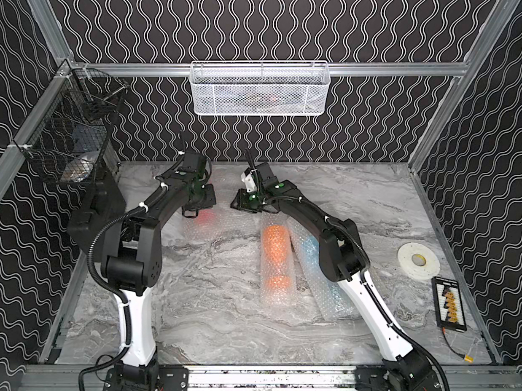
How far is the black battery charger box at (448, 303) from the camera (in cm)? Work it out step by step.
True size ≈ 13.8 cm
Opposite edges: (444, 278), (452, 328)
Apparent size = √((452 - 444)² + (328 - 278)²) = 51 px
Focal length ≈ 310 px
Depth = focal length · true size / apparent size = 310 · 13.8 / 51 = 83.9 cm
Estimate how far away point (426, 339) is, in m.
0.827
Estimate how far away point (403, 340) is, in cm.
67.8
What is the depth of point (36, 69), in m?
0.824
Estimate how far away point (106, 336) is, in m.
0.837
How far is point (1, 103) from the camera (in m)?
0.701
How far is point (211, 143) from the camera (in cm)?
120.7
